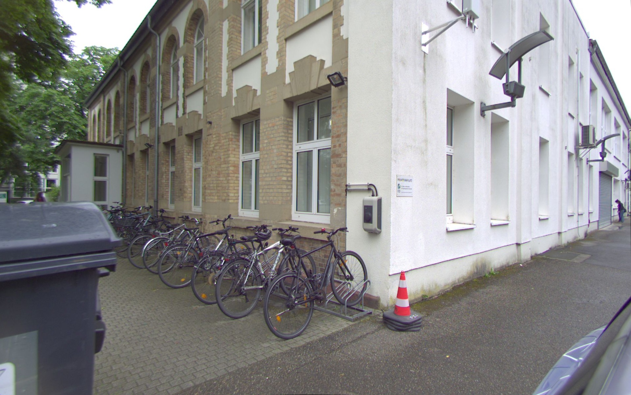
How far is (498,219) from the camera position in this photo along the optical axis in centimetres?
769

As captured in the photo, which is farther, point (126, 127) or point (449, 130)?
point (126, 127)

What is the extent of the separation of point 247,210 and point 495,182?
5.47 metres

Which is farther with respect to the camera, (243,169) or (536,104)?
(536,104)

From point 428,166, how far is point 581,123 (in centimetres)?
1271

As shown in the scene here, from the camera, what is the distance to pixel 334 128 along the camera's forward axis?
529 centimetres

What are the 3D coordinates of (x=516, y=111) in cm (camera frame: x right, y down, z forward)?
(488, -189, 777)

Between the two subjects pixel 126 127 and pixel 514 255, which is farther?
pixel 126 127

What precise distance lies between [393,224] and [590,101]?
63.9 ft

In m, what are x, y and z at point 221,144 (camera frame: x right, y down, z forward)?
(-2.27, -1.19, 8.21)

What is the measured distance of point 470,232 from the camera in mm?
6012

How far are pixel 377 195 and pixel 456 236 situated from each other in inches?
84.3

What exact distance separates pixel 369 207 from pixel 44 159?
3423 centimetres

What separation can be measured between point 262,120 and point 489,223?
5.10m

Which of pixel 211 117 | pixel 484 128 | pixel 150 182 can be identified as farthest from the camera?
pixel 150 182

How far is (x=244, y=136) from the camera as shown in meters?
8.15

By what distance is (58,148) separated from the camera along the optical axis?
16.3 meters

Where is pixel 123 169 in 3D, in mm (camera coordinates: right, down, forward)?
(-8769, -1088, 15226)

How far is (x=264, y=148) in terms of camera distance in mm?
6766

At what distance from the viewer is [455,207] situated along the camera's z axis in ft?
21.1

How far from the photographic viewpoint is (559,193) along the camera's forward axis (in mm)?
10762

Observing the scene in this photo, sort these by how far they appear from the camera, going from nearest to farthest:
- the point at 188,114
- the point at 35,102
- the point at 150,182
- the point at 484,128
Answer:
the point at 484,128 → the point at 188,114 → the point at 150,182 → the point at 35,102

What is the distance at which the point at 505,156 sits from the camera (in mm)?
7631
